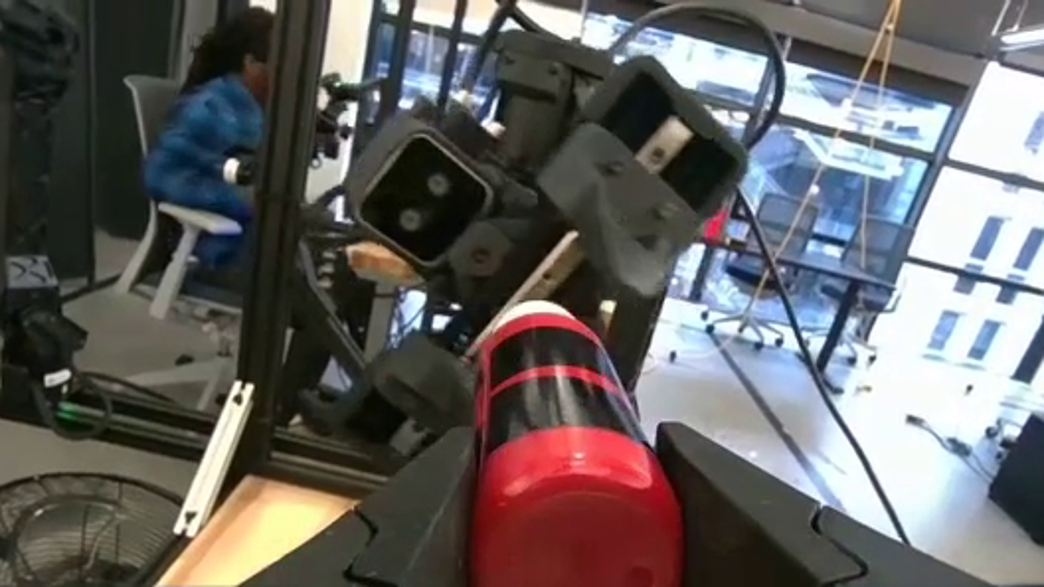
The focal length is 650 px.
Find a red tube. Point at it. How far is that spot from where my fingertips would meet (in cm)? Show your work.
Where the fingertips would meet: pixel (582, 460), depth ≈ 10.9 cm
Red tube: pixel (576, 544), depth ≈ 8.8 cm
Ahead = object depth - fingertip depth = 8.8 - 10.9 = -2.1 cm
Right of the fingertips ≈ -0.3 cm
Down from the fingertips ≈ 0.8 cm
Straight-line distance = √(ahead² + right² + down²) = √((-2.1)² + (-0.3)² + 0.8²) = 2.3 cm
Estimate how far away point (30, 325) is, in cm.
62.7
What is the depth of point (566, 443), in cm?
9.3
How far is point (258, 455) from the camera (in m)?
0.67
